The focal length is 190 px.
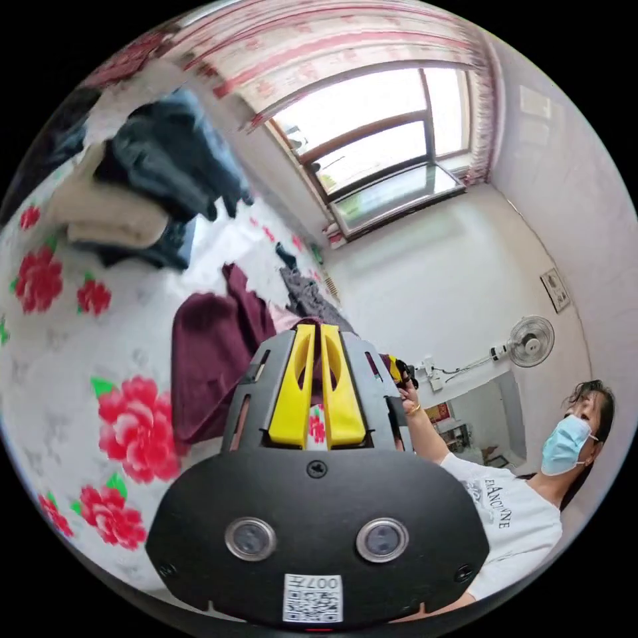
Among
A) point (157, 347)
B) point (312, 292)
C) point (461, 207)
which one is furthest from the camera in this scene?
point (461, 207)

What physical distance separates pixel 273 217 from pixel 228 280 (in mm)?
1154

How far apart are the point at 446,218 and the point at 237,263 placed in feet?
8.266

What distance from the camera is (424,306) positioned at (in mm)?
1870

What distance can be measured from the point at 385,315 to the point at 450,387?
1085mm

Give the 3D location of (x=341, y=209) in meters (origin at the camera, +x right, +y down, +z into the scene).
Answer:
(0.265, -1.485, 2.150)

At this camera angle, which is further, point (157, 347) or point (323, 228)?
point (323, 228)

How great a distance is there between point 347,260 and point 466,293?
4.967ft

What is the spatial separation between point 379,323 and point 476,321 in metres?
1.115

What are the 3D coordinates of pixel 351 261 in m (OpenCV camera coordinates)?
(0.393, -0.804, 2.318)

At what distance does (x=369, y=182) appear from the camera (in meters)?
1.910

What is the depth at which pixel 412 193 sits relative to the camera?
1921mm

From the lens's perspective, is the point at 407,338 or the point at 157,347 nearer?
the point at 157,347

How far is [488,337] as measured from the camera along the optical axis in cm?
153.3

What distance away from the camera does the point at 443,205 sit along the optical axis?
1.892 metres

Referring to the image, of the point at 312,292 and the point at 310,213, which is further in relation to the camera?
the point at 310,213

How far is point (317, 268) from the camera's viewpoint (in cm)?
216.3

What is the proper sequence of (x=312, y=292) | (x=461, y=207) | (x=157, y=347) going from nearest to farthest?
(x=157, y=347), (x=312, y=292), (x=461, y=207)

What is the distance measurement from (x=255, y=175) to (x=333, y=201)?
105.5cm

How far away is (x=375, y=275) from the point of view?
2.154 m

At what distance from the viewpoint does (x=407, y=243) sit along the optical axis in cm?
203.8

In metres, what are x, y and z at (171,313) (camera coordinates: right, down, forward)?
(-0.423, -0.029, 0.426)

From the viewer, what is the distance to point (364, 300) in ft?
7.125
